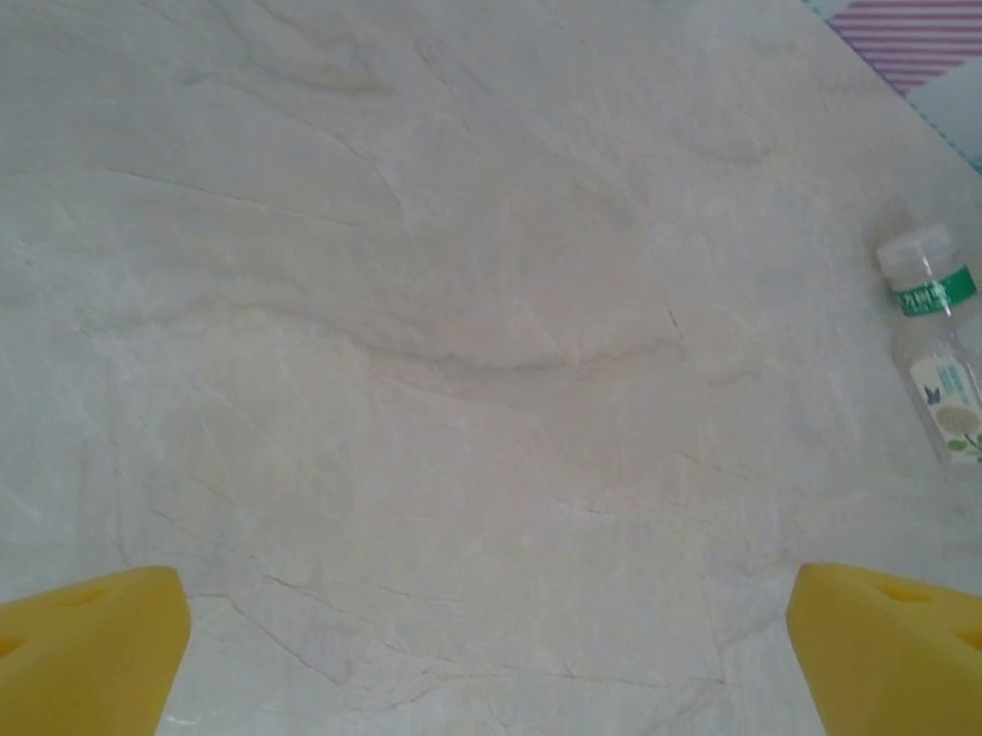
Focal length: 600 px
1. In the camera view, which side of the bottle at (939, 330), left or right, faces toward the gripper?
left
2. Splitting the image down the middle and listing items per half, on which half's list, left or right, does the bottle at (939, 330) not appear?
left
